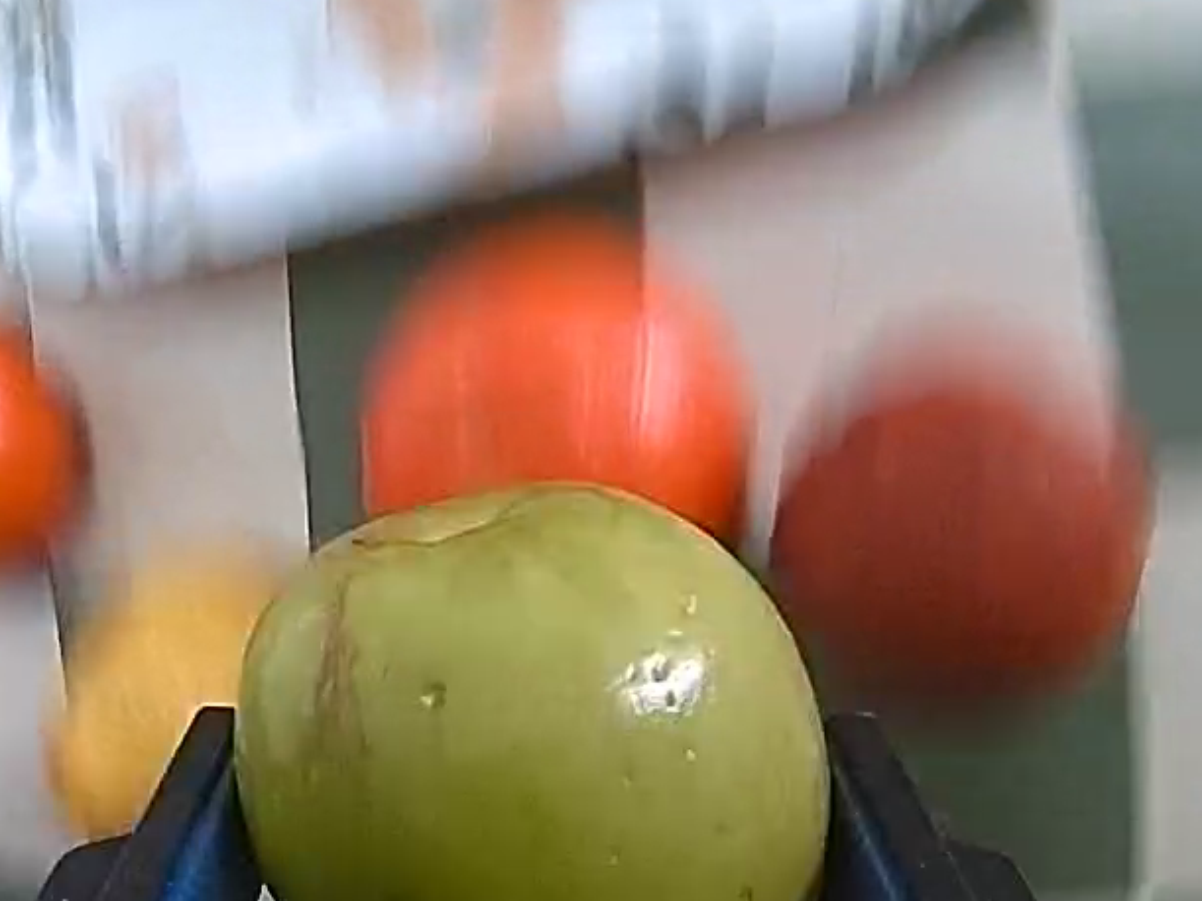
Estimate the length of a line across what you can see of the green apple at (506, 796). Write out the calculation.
Actual span ≈ 4.9 cm
Edges: (251, 839), (824, 743)
Apparent span = sqrt((824 - 251)^2 + (839 - 743)^2) = 581 px
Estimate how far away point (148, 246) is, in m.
0.244
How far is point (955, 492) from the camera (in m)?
0.156
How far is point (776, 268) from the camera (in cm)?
21.5
